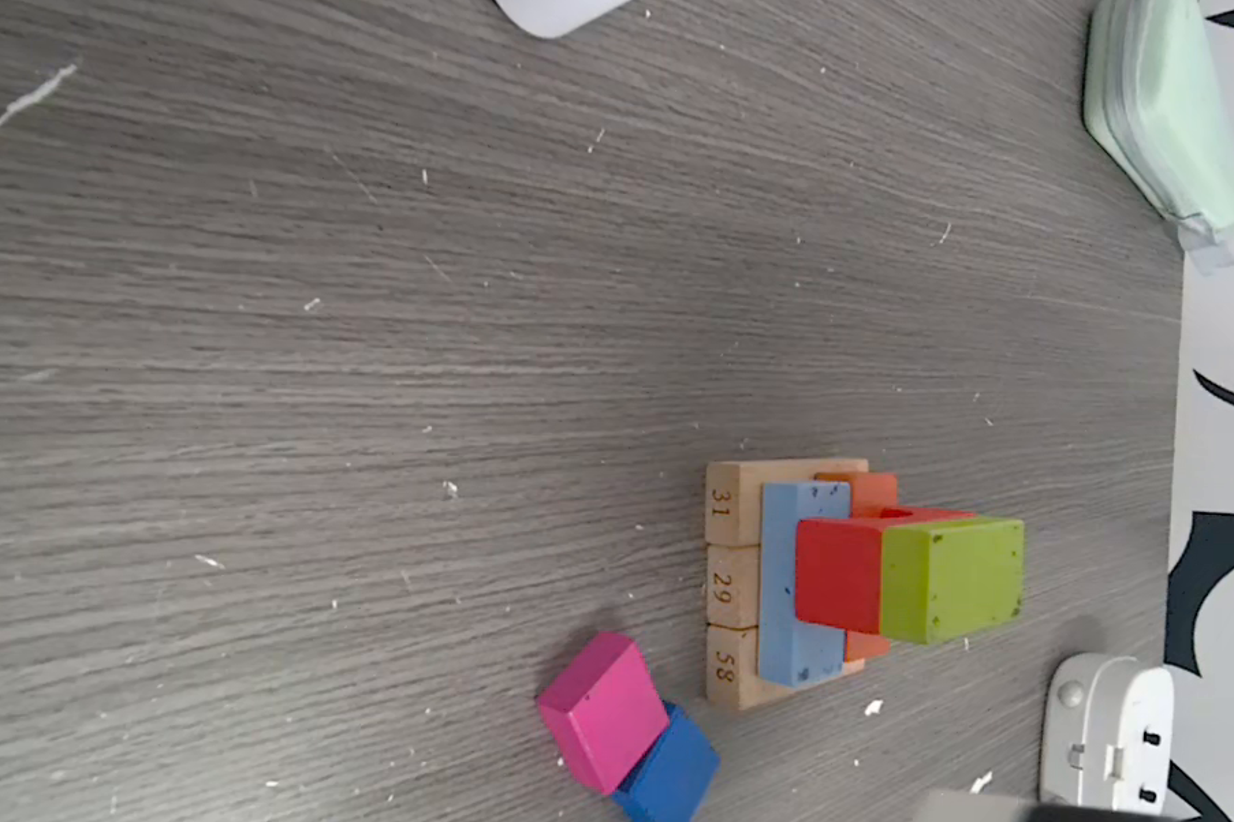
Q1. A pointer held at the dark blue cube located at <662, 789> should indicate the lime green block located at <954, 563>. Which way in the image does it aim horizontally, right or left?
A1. Right

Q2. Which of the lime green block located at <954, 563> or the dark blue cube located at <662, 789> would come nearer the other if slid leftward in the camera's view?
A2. The lime green block

